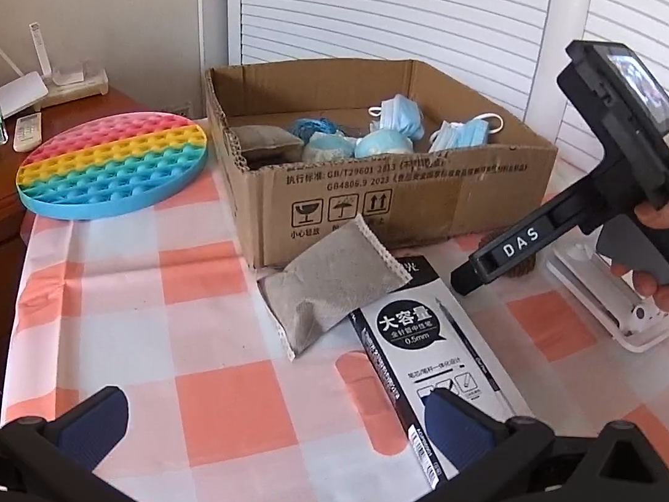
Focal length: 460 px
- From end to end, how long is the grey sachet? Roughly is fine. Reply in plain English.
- About 78 mm, I think.
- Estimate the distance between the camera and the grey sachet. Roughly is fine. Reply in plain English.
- The camera is 261 mm from the grey sachet.
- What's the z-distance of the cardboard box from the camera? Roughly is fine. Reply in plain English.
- Around 290 mm.
